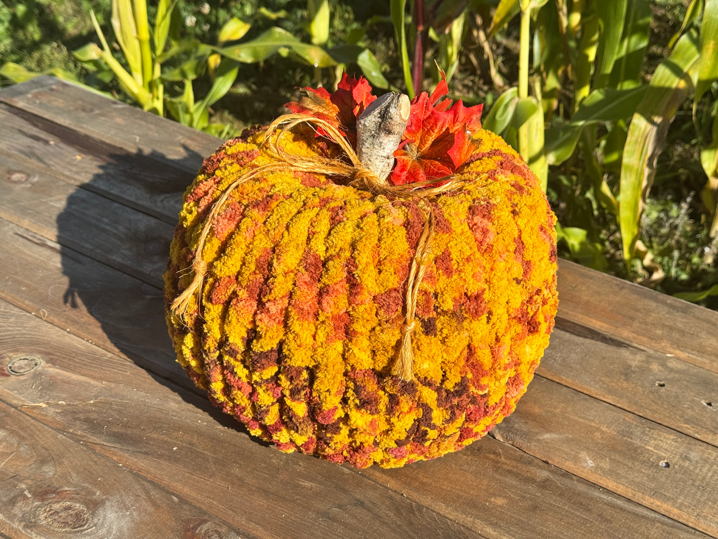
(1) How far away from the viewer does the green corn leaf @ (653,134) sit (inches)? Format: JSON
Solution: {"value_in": 37.5}
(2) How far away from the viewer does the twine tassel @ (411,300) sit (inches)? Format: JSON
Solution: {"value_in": 24.6}
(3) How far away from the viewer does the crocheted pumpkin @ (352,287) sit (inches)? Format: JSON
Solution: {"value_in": 24.9}
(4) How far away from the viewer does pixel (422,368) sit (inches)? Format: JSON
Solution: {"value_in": 25.2}
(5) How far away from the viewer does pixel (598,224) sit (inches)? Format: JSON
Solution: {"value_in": 47.4}
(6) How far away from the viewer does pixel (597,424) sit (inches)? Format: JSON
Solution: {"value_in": 29.6}
